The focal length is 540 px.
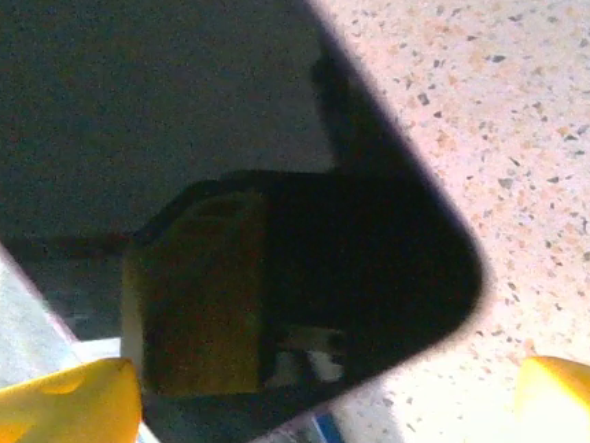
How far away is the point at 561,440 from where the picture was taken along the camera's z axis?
7.8 cm

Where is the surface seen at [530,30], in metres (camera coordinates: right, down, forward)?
(0.071, -0.058, 0.156)

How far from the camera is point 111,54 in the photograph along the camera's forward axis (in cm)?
7.8

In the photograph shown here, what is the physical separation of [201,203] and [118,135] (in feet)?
0.05

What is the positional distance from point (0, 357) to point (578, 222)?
18.07 inches

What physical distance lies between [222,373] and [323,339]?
0.74 inches

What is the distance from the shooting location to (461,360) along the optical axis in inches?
7.25

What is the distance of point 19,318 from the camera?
1.391ft

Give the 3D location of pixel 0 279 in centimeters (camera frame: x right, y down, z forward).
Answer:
(-23.5, 4.6, 44.2)

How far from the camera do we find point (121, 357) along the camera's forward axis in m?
0.10

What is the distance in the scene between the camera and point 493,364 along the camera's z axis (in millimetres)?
177

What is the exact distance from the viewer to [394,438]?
0.21 m

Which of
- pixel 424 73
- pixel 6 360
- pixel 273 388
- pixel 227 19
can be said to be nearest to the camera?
pixel 227 19

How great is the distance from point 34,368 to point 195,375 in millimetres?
375

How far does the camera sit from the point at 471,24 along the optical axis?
0.549 ft

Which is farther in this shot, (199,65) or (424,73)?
(424,73)

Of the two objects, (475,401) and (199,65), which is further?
(475,401)

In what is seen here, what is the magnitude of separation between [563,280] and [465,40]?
81 mm

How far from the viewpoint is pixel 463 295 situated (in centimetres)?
7.9

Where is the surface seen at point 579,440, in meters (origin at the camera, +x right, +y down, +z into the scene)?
(0.039, 0.030, 0.073)

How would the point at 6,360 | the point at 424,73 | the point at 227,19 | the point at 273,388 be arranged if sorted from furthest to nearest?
the point at 6,360 → the point at 424,73 → the point at 273,388 → the point at 227,19

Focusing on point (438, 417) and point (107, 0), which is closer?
point (107, 0)
